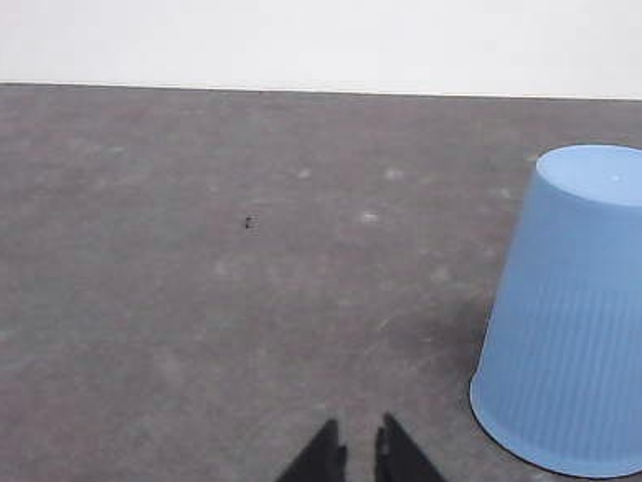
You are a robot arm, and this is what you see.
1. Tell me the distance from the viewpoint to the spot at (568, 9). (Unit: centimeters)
67.3 cm
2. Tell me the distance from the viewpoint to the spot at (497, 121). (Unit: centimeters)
65.5 cm
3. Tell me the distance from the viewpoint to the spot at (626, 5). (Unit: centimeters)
67.0 cm
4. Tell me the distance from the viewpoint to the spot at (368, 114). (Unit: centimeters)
66.6 cm
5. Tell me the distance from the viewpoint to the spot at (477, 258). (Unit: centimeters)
43.8 cm
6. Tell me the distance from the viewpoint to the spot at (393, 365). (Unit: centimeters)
34.7 cm
